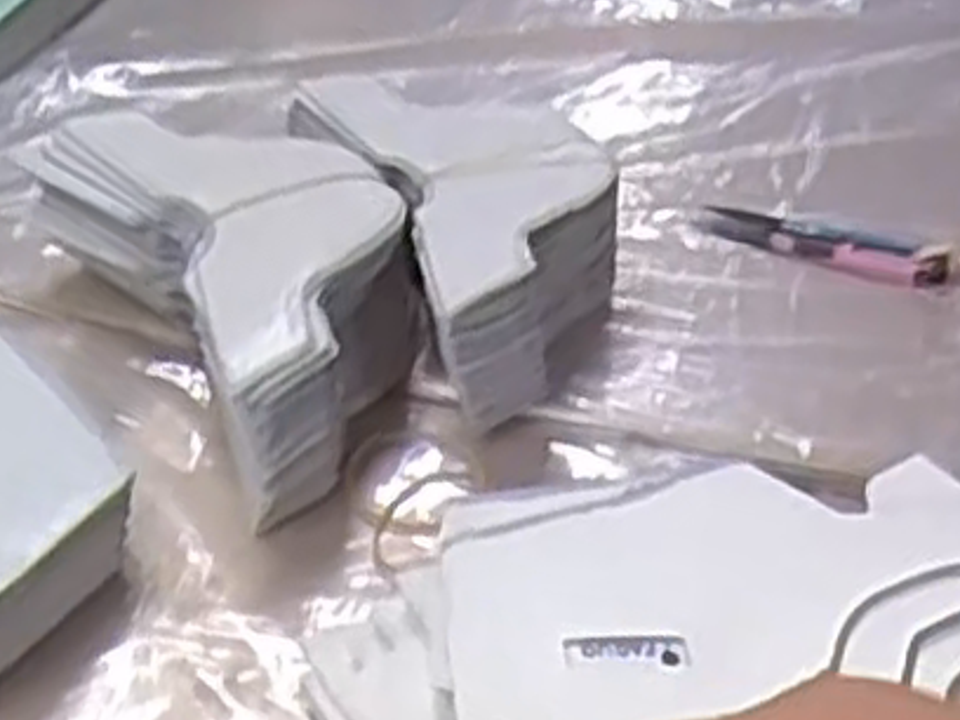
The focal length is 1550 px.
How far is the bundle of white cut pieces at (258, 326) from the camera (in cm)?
57.4
